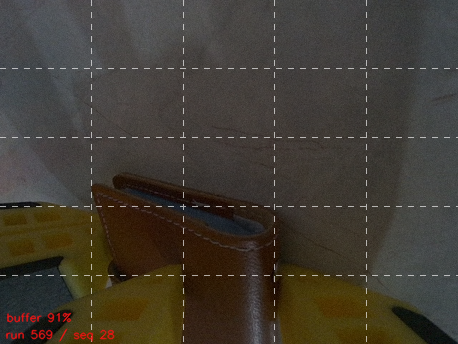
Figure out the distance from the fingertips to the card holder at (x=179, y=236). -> About 24 millimetres
